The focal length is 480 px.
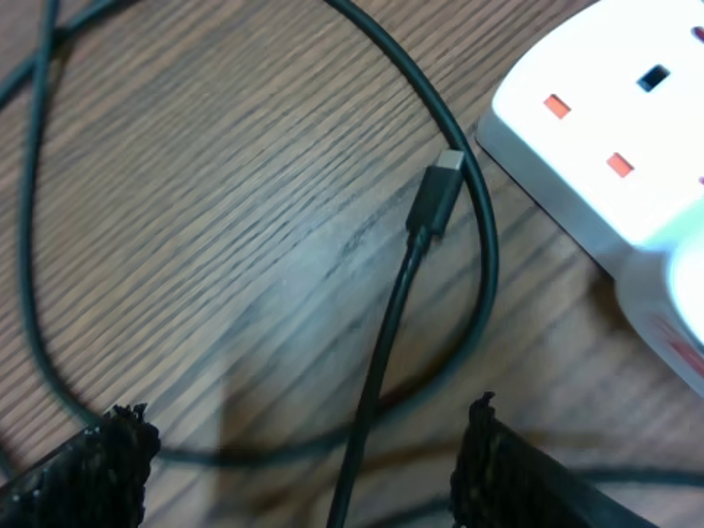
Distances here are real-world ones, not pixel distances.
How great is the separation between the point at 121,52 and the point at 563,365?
0.19 metres

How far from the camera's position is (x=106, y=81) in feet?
0.55

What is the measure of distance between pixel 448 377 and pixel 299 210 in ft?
0.23

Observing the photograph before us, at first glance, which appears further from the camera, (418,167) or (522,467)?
(418,167)

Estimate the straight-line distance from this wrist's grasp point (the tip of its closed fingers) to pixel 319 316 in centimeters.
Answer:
6.2

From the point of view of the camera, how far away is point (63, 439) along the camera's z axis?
15.3 cm

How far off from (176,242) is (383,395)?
85 mm

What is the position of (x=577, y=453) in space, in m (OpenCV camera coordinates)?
(0.066, 0.056, 0.146)

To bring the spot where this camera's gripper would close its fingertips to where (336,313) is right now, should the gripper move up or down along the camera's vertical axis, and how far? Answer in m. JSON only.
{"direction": "up", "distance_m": 0.019}

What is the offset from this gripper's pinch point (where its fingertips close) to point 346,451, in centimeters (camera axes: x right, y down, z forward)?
(0.7, 2.4, 5.3)

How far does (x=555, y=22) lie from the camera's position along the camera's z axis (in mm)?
162

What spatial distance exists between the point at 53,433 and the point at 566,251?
0.18 metres

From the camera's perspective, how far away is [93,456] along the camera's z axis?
6.9 centimetres

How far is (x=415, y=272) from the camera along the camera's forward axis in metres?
0.15

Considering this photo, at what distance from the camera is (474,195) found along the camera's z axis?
154 millimetres

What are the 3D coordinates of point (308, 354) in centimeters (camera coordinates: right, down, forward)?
(-1.4, 2.9, 15.3)

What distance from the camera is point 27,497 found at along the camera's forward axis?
0.186 ft

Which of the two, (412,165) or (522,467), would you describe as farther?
(412,165)

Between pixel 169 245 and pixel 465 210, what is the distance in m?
0.10

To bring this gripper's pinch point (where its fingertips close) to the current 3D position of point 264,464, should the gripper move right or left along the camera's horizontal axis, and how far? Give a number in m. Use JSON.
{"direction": "left", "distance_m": 0.019}

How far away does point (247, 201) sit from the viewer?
160 mm

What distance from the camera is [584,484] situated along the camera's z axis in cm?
6.8

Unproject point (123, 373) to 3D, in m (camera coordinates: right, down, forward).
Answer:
(-0.077, 0.037, 0.155)

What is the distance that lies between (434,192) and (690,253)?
0.07 m

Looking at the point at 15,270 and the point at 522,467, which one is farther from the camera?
the point at 15,270
